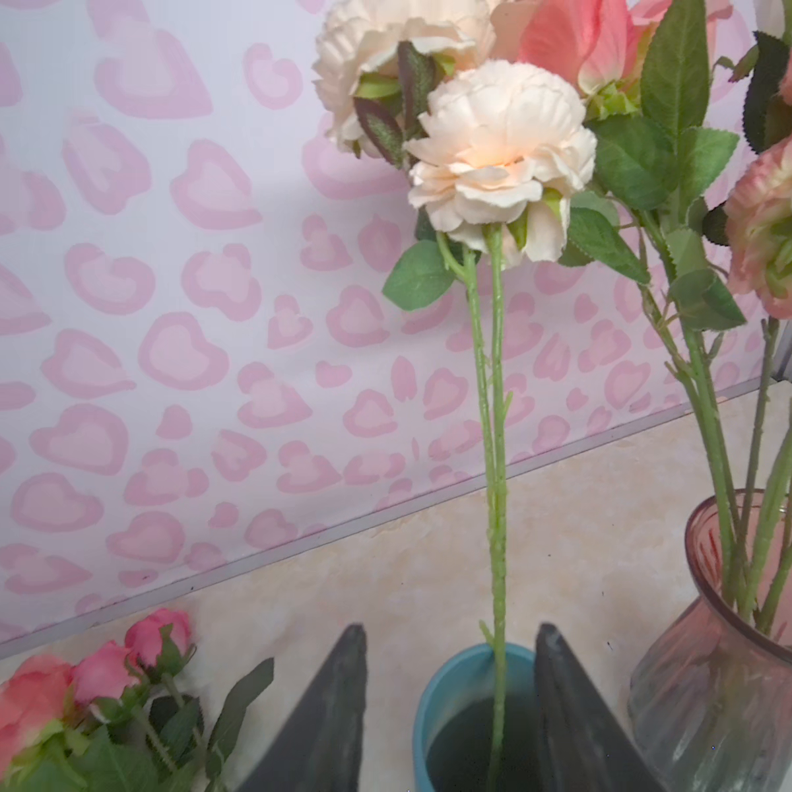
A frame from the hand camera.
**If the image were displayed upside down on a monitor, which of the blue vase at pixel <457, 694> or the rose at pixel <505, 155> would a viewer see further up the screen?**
the blue vase

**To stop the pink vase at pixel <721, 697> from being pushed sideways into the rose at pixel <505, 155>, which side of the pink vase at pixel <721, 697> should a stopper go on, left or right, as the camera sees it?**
left

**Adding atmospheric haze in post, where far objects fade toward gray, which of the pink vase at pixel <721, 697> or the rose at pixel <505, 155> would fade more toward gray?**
the pink vase

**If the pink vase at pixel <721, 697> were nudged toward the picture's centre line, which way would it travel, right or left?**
left

